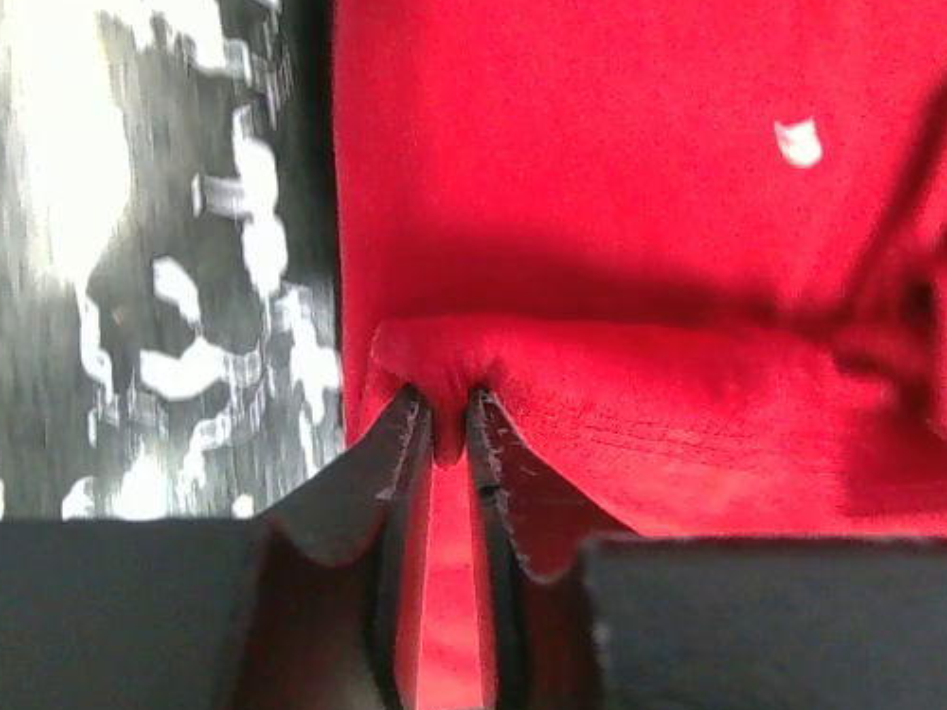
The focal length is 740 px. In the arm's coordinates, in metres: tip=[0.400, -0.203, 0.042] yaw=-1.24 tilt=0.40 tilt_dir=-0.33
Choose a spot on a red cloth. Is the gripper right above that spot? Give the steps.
Red cloth: pixel (593, 36)
Going straight down, the gripper lands at: (449, 399)
Error right in the picture ≈ 0.029 m
Error up in the picture ≈ 0.066 m
Picture right, in the arm's axes = (cos(yaw), sin(yaw)) = (cos(-1.24), sin(-1.24)) = (0.325, -0.946)
Picture up, in the arm's axes = (-sin(yaw), cos(yaw)) = (0.946, 0.325)
Move = error right × picture right + error up × picture up = 0.029 × (0.325, -0.946) + 0.066 × (0.946, 0.325) = (0.072, -0.006) m
New position = tip + move = (0.400, -0.203) + (0.072, -0.006) = (0.472, -0.209) m
Length of the move = √(0.072² + (-0.006)²) = 0.072 m
Lined up (within 0.02 m)? 0.072 ≥ 0.02, so no
